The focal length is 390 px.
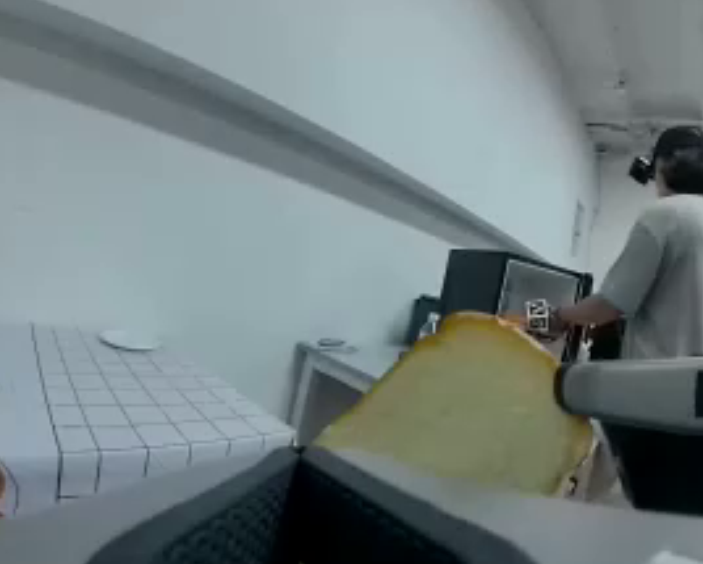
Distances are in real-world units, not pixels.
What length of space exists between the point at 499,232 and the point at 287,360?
4.610ft

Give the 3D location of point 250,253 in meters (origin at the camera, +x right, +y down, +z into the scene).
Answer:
(-0.297, -0.085, 1.136)

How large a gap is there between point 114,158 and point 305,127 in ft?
1.719

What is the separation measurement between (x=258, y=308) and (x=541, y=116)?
216.2 centimetres

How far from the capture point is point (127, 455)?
46.2 cm

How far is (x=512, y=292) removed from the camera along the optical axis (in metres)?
1.299

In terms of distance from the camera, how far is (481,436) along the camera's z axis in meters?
0.189

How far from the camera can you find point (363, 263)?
1503 millimetres

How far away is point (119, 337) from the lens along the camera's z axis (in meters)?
0.854

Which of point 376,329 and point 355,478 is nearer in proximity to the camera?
point 355,478

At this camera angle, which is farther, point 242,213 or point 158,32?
point 242,213

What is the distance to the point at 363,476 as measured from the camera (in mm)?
95

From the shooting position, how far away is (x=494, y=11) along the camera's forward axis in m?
1.704

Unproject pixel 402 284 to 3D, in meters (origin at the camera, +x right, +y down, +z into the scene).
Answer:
(0.222, 0.012, 1.714)

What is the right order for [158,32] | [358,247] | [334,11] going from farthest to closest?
[358,247] → [334,11] → [158,32]

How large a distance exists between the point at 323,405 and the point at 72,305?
0.924m

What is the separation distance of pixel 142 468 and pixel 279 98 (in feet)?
2.860

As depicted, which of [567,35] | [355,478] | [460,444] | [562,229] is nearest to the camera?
[355,478]

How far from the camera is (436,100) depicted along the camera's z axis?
144.3 centimetres

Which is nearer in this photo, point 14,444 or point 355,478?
point 355,478

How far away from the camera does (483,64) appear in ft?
5.493

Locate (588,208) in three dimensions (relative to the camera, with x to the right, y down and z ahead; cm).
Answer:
(223.8, -66.7, 344.8)

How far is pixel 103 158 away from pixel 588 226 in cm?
392.0
